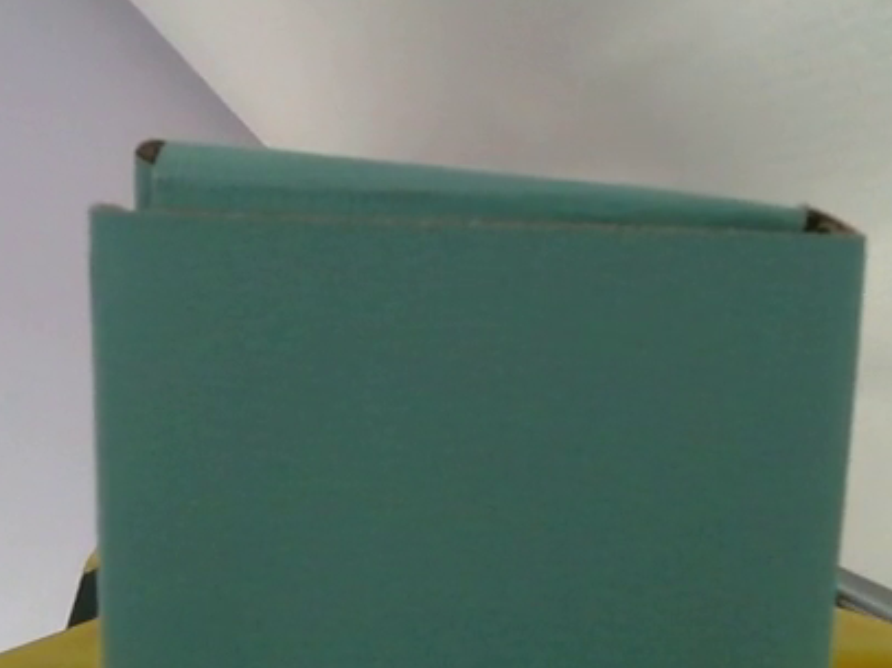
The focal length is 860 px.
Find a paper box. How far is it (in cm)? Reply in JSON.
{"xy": [465, 485], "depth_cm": 5.1}
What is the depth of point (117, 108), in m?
0.680
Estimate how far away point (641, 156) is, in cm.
22.8
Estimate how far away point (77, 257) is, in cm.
67.7
